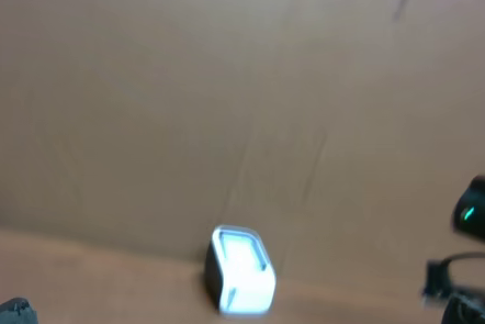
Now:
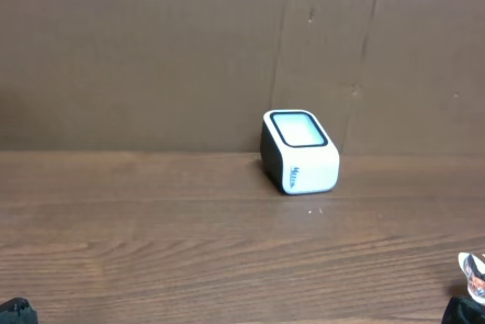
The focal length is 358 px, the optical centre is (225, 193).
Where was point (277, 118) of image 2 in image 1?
[224, 237]
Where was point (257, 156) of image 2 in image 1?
[201, 267]
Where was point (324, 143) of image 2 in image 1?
[263, 268]
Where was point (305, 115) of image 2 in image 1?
[250, 239]
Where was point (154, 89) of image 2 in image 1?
[115, 190]
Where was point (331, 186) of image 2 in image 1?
[264, 311]
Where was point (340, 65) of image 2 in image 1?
[285, 199]
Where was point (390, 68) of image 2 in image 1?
[326, 209]
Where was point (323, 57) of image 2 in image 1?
[271, 190]
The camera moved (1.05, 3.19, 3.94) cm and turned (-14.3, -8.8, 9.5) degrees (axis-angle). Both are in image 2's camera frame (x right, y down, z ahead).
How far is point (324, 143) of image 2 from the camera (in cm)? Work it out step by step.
Match in image 1: (263, 268)
Lens distortion: small
With the camera's turn undone = (263, 268) rotated by (14.3, 8.8, -9.5) degrees = (323, 167)
Parallax in y = 167 - 143 = 24 px
Pixels from centre = 167 - 193 = -26 px
Depth = (focal length * move down - pixels from centre * move ahead) / parallax = (358 * 3.19 - (-26) * 3.94) / 24 = (1142.02 - (-102.44)) / 24 = 1244.46 / 24 = 51.9 cm
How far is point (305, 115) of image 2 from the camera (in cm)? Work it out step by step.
Match in image 1: (250, 239)
Lens distortion: small
With the camera's turn undone = (250, 239) rotated by (14.3, 8.8, -9.5) degrees = (306, 140)
Parallax in y = 140 - 115 = 25 px
Pixels from centre = 140 - 193 = -53 px
Depth = (focal length * move down - pixels from centre * move ahead) / parallax = (358 * 3.19 - (-53) * 3.94) / 25 = (1142.02 - (-208.82)) / 25 = 1350.84 / 25 = 54.0 cm
